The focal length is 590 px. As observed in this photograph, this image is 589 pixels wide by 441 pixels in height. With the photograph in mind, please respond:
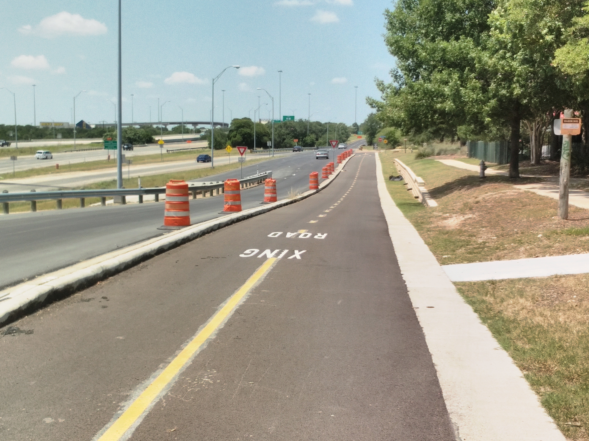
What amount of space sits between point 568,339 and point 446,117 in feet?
64.5

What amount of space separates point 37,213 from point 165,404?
59.9ft

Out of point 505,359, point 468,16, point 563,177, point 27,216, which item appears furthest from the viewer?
point 468,16

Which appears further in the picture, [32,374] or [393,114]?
[393,114]

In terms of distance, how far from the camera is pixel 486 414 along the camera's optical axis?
435 cm

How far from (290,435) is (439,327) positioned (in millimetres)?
3124

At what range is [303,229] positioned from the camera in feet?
51.1

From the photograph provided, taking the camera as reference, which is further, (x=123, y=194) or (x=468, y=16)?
(x=123, y=194)

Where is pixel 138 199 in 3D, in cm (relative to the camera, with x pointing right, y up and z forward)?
(-939, 124, 3534)

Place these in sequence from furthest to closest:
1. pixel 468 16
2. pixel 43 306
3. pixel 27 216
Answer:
pixel 468 16 → pixel 27 216 → pixel 43 306

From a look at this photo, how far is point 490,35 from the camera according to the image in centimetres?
2347

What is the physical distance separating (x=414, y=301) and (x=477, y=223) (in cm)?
772

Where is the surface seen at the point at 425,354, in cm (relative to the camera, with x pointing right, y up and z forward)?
(125, -129, 563)

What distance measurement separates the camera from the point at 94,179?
58.1 meters

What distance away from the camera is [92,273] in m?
8.24

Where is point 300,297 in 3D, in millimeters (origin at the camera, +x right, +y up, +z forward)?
(85, -1017, 7770)

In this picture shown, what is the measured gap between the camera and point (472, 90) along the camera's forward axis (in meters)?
22.2

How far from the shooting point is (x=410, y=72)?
86.9ft

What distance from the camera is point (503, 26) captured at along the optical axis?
1802 centimetres

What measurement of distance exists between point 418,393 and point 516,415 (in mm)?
743

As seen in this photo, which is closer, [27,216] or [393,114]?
[27,216]

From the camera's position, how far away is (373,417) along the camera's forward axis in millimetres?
4223

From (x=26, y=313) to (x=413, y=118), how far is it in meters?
20.4
